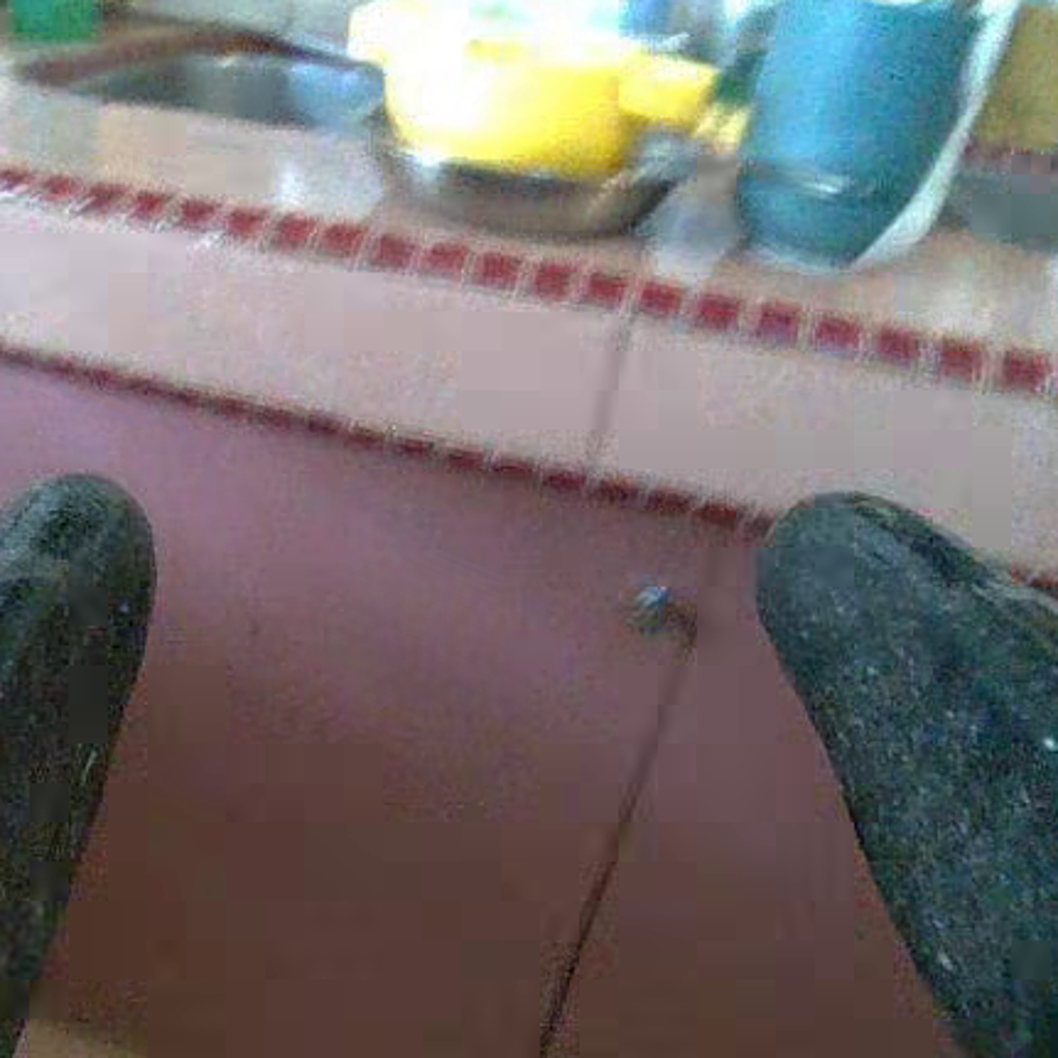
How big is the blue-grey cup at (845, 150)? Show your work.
True span ≈ 9.3 cm
Edge pixels: (823, 261), (877, 1)
Span in the image = sqrt((877 - 823)^2 + (261 - 1)^2) = 266 px
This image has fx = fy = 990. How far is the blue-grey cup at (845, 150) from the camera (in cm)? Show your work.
Depth = focal length * true span / span in the image = 990 * 9.3 / 266 = 34.6 cm
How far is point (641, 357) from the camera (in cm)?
34.9
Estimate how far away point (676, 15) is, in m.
0.738
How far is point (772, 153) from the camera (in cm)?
38.0
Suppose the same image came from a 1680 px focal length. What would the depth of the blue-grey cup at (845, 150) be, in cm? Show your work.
Depth = focal length * true span / span in the image = 1680 * 9.3 / 266 = 58.7 cm
